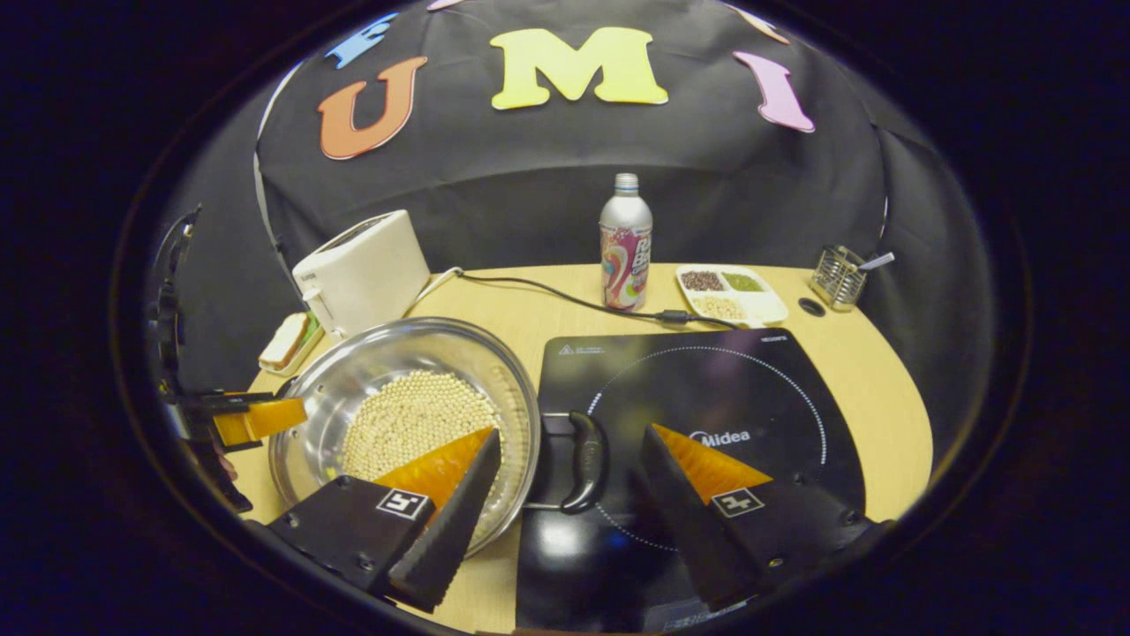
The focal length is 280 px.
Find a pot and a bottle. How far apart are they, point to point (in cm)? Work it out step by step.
Pot: at (388, 353), depth ≈ 26.0 cm
Bottle: at (625, 243), depth ≈ 31.7 cm
Difference in the image plane ≈ 29.7 cm
Depth difference = 31.7 - 26.0 = 5.7 cm
Distance = √(difference in the image plane² + depth difference²) = √(29.7² + 5.7²) = 30.2 cm
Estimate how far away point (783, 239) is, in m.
0.531
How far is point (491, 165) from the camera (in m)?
0.462
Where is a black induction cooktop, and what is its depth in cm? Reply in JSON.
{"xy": [706, 388], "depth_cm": 21.5}
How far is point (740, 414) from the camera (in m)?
0.187
